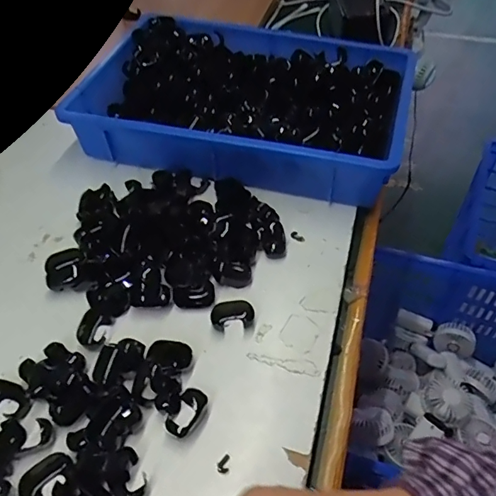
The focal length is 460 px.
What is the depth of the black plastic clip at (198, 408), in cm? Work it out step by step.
Edges: (200, 390), (173, 436)
Physical span ≈ 4.6 cm
Span in pixels = √((200 - 173)² + (436 - 390)²) = 53 px
Distance from the camera = focal length × physical span / span in pixels = 460 × 4.6 / 53 = 39.9 cm
